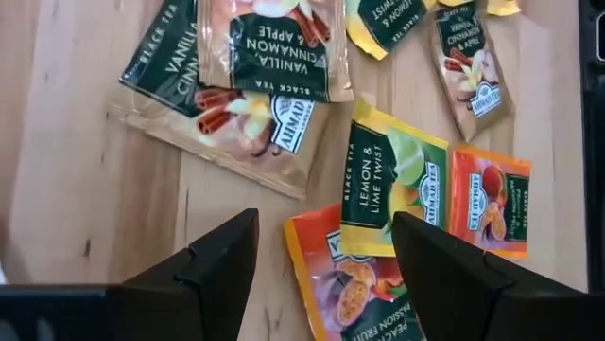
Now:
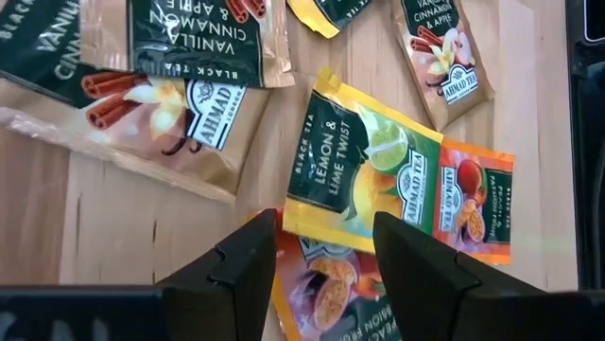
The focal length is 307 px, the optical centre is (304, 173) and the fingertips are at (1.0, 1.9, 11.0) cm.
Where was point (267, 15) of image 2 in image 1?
[332, 40]
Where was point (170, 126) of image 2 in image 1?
[258, 133]
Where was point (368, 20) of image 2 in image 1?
[409, 42]
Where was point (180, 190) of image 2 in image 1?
[263, 187]
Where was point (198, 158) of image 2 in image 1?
[279, 160]
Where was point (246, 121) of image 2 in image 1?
[315, 130]
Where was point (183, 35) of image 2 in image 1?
[271, 58]
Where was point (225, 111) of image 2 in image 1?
[299, 121]
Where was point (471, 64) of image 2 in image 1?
[495, 82]
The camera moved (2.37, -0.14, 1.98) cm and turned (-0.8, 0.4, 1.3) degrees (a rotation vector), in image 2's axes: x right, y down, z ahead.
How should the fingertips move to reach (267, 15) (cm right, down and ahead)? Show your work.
In image 1: (332, 40)
Lens distortion: small
Without the rotation = (332, 40) rotated by (0.8, -0.4, -1.3) degrees = (327, 34)
Disparity in x = 327 - 267 = 60 px
Pixels from centre = 327 - 304 = 23 px
Depth = (focal length * move right - pixels from centre * move ahead) / disparity = (307 * 2.37 - 23 * 1.98) / 60 = (727.59 - 45.54) / 60 = 682.05 / 60 = 11.4 cm
Right of the camera = (x - centre x) * depth / focal length = (267 - 304) * 11.4 / 307 = -1.4 cm
Down from the camera = (y - centre y) * depth / focal length = (15 - 173) * 11.4 / 307 = -5.9 cm
From the fingertips = (right, down, depth) - fingertips = (-1.4, -5.9, 11.4) - (1.0, 1.9, 11.0) = (-2.4, -7.8, 0.4) cm
Between the fingers? no
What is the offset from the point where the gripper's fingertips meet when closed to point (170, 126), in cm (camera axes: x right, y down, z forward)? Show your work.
In image 1: (258, 133)
Lens distortion: small
Without the rotation = (258, 133) rotated by (0.8, -0.4, -1.3) degrees = (255, 130)
Disparity in x = 255 - 170 = 85 px
Pixels from centre = 255 - 304 = -49 px
Depth = (focal length * move right - pixels from centre * move ahead) / disparity = (307 * 2.37 - (-49) * 1.98) / 85 = (727.59 - (-97.02)) / 85 = 824.61 / 85 = 9.7 cm
Right of the camera = (x - centre x) * depth / focal length = (170 - 304) * 9.7 / 307 = -4.2 cm
Down from the camera = (y - centre y) * depth / focal length = (126 - 173) * 9.7 / 307 = -1.5 cm
From the fingertips = (right, down, depth) - fingertips = (-4.2, -1.5, 9.7) - (1.0, 1.9, 11.0) = (-5.2, -3.4, -1.3) cm
Between the fingers? no
